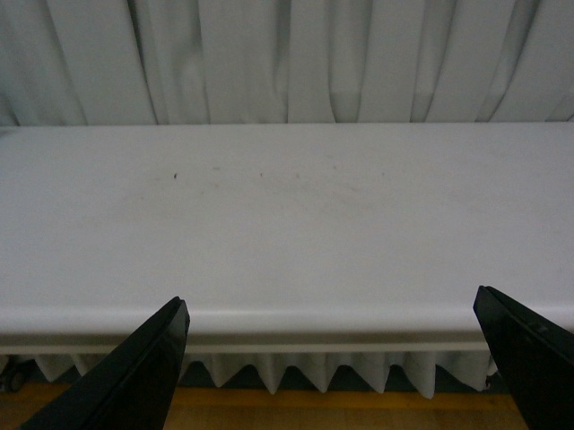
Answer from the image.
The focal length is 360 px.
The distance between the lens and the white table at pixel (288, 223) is 0.42m.
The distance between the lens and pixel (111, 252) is 0.39m.
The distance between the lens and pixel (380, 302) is 0.32m.
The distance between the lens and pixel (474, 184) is 0.50m.
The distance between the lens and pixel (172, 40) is 0.57m.
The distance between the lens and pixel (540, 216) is 0.43m.
